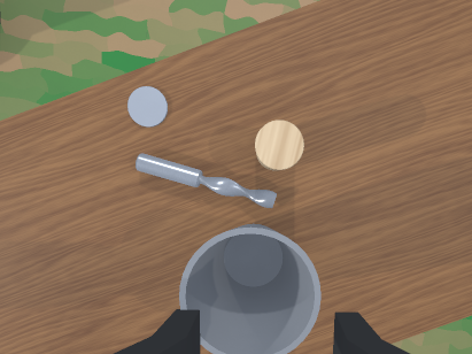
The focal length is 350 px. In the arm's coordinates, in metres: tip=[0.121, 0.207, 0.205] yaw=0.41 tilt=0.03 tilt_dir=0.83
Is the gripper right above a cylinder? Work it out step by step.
Cylinder: at (279, 145)
Spot straight below the gripper: (263, 257)
Offset right in the image: about 0.008 m
Offset up in the image: about 0.073 m
Image right, in the arm's axes = (cos(yaw), sin(yaw)) = (cos(0.41), sin(0.41)) = (0.917, 0.399)
Image up, in the arm's axes = (-sin(yaw), cos(yaw)) = (-0.399, 0.917)
Move = offset right * image right + offset up * image up = 0.008 * (0.917, 0.399) + 0.073 * (-0.399, 0.917) = (-0.022, 0.070) m
Goal = tip + move = (0.121, 0.207) + (-0.022, 0.070) = (0.099, 0.277) m
Distance to move = sqrt((-0.022)^2 + 0.070^2) = 0.073 m
Lined up (within 0.02 m)? 0.073 >= 0.02, so no
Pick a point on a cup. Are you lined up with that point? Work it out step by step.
Cup: at (252, 294)
Spot straight below the gripper: (263, 257)
Offset right in the image: about -0.007 m
Offset up in the image: about -0.022 m
Image right, in the arm's axes = (cos(yaw), sin(yaw)) = (cos(0.41), sin(0.41)) = (0.917, 0.399)
Image up, in the arm's axes = (-sin(yaw), cos(yaw)) = (-0.399, 0.917)
Move = offset right * image right + offset up * image up = -0.007 * (0.917, 0.399) + (-0.022) * (-0.399, 0.917) = (0.002, -0.023) m
Goal = tip + move = (0.121, 0.207) + (0.002, -0.023) = (0.123, 0.184) m
Distance to move = sqrt(0.002^2 + (-0.023)^2) = 0.023 m
Lined up (within 0.02 m)? 0.023 >= 0.02, so no
